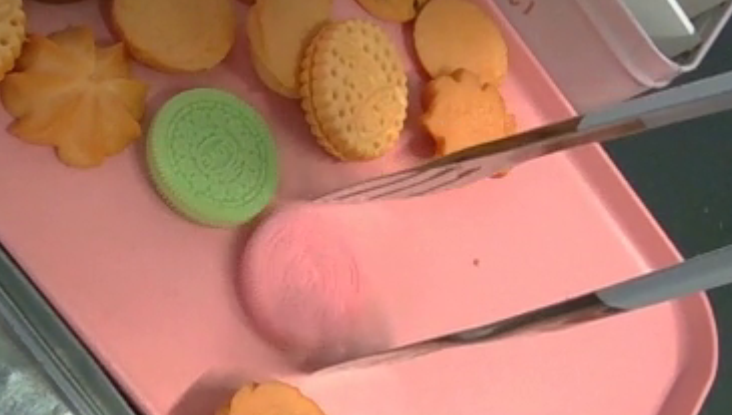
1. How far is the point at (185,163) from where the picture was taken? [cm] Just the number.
25.3
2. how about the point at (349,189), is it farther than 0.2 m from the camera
Yep.
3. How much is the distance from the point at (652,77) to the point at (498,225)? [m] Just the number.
0.079
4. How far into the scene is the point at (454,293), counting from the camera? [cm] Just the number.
31.0
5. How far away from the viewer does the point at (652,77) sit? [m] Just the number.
0.340
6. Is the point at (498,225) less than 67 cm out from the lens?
Yep.
